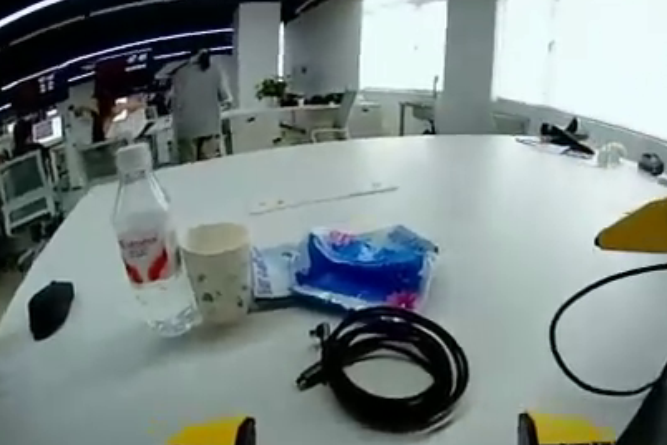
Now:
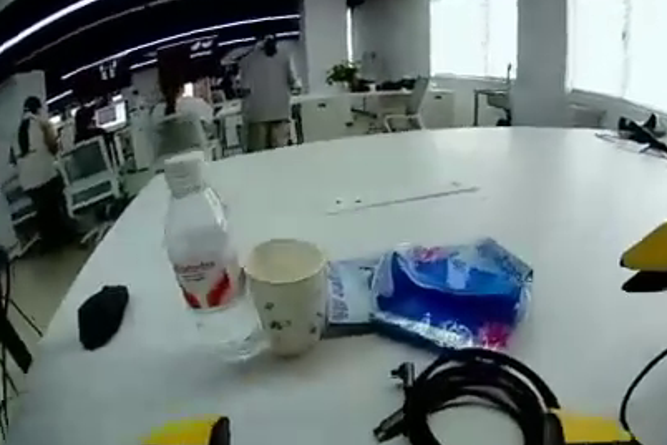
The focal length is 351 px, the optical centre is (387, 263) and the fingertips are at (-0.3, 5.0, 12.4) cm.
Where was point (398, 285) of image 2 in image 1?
[315, 262]
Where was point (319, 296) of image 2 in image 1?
[245, 269]
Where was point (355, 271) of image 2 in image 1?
[278, 257]
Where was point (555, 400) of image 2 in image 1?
[459, 347]
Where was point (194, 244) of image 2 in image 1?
[139, 223]
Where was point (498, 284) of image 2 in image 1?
[404, 256]
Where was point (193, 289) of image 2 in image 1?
[136, 264]
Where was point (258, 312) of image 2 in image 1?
[192, 288]
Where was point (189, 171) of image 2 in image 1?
[137, 156]
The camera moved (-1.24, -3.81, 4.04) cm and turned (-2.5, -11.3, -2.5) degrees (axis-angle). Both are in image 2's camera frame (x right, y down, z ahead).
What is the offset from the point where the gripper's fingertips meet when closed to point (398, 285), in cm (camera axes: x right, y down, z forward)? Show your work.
Same point in image 1: (315, 262)
Lens distortion: small
With the camera's turn undone = (315, 262) rotated by (2.5, 11.3, 2.5) degrees = (386, 245)
Parallax in y = 245 - 285 = -40 px
Pixels from centre = 245 - 263 = -18 px
Depth = (focal length * move down - pixels from centre * move ahead) / parallax = (351 * (-3.81) - (-18) * 4.04) / (-40) = (-1337.31 - (-72.72)) / (-40) = -1264.59 / (-40) = 31.6 cm
Right of the camera = (x - centre x) * depth / focal length = (398 - 387) * 31.6 / 351 = 1.0 cm
Down from the camera = (y - centre y) * depth / focal length = (285 - 263) * 31.6 / 351 = 2.0 cm
Offset = (right, down, depth) - fingertips = (1.0, 2.0, 31.6) - (-0.3, 5.0, 12.4) = (1.3, -3.0, 19.2) cm
Between the fingers? no
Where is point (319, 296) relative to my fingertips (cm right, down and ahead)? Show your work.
Same point in image 1: (245, 269)
Lens distortion: small
With the camera's turn undone = (245, 269) rotated by (2.5, 11.3, 2.5) degrees = (321, 249)
Parallax in y = 249 - 296 = -47 px
Pixels from centre = 249 - 263 = -14 px
Depth = (focal length * move down - pixels from centre * move ahead) / parallax = (351 * (-3.81) - (-14) * 4.04) / (-47) = (-1337.31 - (-56.56)) / (-47) = -1280.75 / (-47) = 27.2 cm
Right of the camera = (x - centre x) * depth / focal length = (319 - 387) * 27.2 / 351 = -5.3 cm
Down from the camera = (y - centre y) * depth / focal length = (296 - 263) * 27.2 / 351 = 2.6 cm
Offset = (right, down, depth) - fingertips = (-5.3, 2.6, 27.2) - (-0.3, 5.0, 12.4) = (-5.0, -2.4, 14.8) cm
Between the fingers? no
